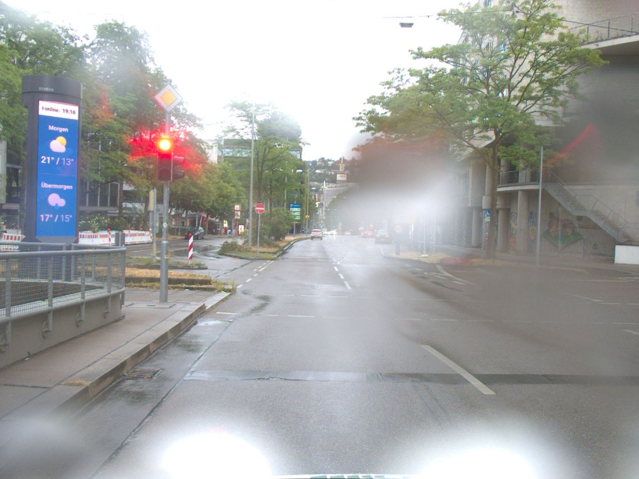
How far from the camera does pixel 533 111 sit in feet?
117

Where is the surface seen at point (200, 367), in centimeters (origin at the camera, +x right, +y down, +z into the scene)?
(-139, 143, 753)

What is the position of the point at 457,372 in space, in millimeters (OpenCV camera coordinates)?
(1630, 1493, 7579)

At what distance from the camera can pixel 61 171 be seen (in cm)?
1672

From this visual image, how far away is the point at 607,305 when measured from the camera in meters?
15.7

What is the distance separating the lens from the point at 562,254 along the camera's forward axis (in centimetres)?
4394

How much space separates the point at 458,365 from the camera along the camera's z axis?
26.2ft

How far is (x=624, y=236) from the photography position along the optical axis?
127 feet

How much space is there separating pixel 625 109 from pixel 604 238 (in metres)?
7.82

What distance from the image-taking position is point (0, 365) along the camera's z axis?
6.39 meters

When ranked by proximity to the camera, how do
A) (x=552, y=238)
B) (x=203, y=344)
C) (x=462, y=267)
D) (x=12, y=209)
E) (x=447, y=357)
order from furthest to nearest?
(x=12, y=209) → (x=552, y=238) → (x=462, y=267) → (x=203, y=344) → (x=447, y=357)

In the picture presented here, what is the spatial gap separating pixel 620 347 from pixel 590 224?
116ft

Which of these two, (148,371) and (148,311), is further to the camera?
(148,311)

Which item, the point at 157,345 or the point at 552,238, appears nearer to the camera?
the point at 157,345

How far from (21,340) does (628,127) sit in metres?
43.1

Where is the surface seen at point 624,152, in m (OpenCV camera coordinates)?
(27.11, -7.37, 56.97)

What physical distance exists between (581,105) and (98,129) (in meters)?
34.8

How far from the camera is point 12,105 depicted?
42091 mm

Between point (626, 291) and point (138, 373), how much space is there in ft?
58.1

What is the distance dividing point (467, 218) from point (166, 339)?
67.3 meters

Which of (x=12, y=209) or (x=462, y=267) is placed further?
(x=12, y=209)

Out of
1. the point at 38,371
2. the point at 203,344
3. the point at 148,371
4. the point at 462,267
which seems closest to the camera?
the point at 38,371

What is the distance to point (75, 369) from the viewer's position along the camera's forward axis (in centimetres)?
665
